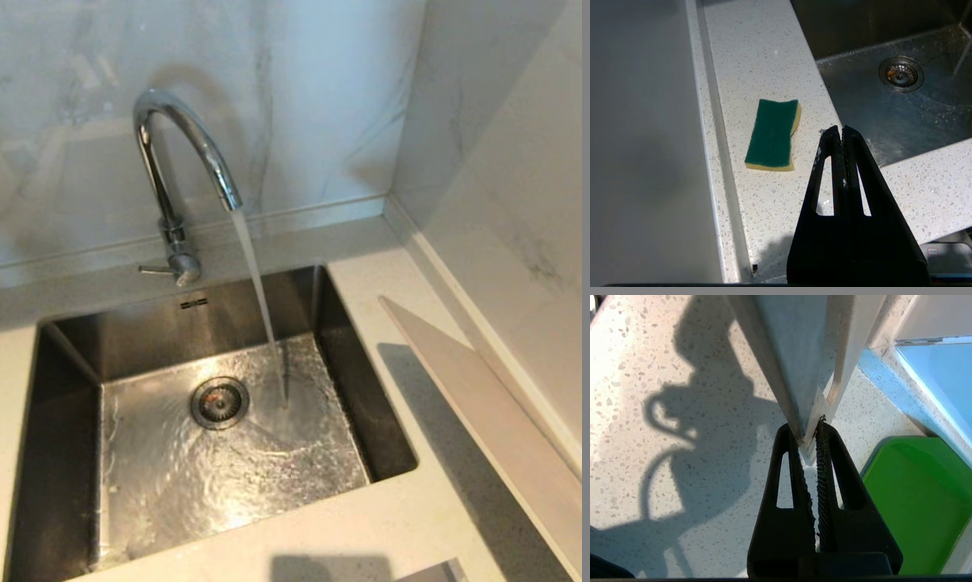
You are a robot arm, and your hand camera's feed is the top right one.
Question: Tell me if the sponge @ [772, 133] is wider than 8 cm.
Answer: nope

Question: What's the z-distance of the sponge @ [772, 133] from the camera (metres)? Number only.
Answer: 0.368

